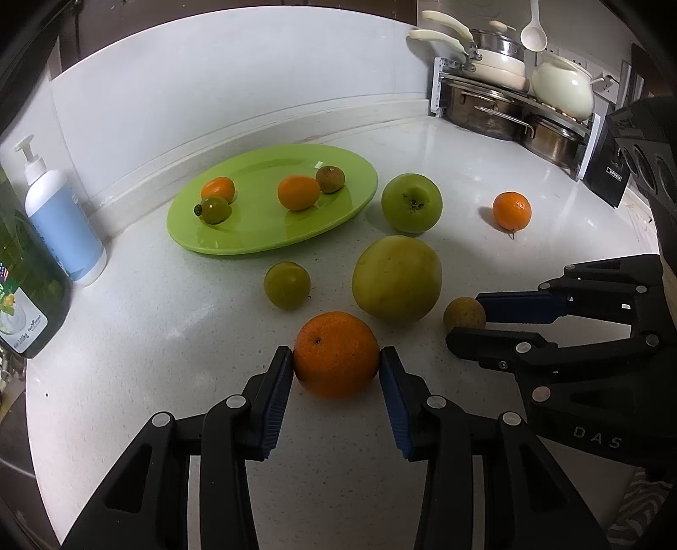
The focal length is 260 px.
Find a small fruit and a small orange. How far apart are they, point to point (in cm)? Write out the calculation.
Small fruit: at (285, 281), depth: about 14.9 cm
Small orange: at (334, 346), depth: about 10.6 cm
Difference across the image: about 4.0 cm
Depth difference = 14.9 - 10.6 = 4.3 cm
Total distance = sqrt(difference across the image^2 + depth difference^2) = sqrt(4.0^2 + 4.3^2) = 5.9 cm
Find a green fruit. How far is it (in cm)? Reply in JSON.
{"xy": [398, 273], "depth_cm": 12.2}
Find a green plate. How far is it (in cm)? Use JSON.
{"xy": [259, 224], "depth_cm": 21.5}
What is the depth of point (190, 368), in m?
0.136
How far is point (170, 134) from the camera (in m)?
0.239
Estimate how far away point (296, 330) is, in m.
0.152
